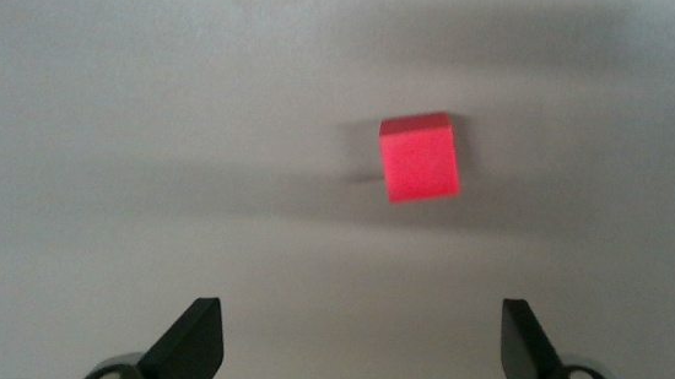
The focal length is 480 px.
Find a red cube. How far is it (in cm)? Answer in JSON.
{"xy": [417, 144], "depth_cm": 22.5}
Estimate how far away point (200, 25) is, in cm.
24.8
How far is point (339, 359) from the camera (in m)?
0.306
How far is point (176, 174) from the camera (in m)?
0.274
